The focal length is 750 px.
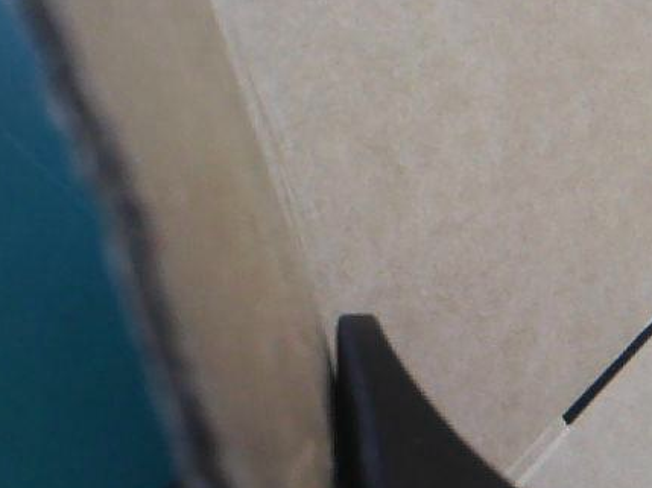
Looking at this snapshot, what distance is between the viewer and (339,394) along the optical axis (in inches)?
4.18

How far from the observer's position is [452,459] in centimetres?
7.9

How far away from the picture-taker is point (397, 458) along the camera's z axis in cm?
8.0

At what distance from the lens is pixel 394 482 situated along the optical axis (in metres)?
0.075

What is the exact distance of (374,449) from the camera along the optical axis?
82 mm

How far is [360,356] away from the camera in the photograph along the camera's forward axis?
10.2 centimetres

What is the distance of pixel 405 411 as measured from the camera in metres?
0.089

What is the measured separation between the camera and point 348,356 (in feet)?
0.337
